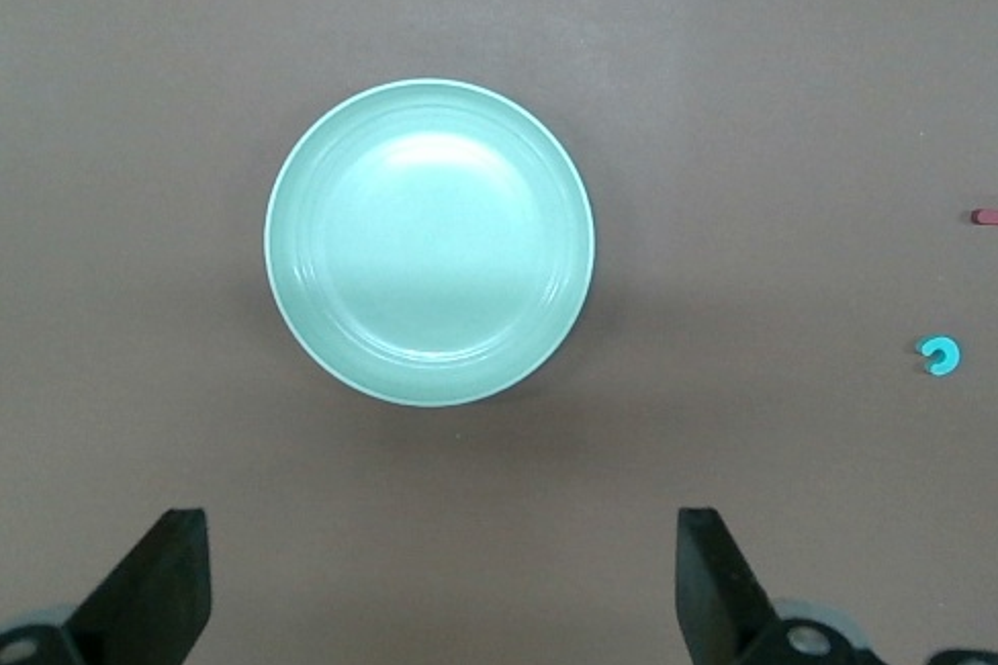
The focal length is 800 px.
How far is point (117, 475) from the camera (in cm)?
51.8
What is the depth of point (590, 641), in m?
0.523
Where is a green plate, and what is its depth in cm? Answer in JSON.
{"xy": [432, 217], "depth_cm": 49.5}
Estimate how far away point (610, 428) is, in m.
0.510
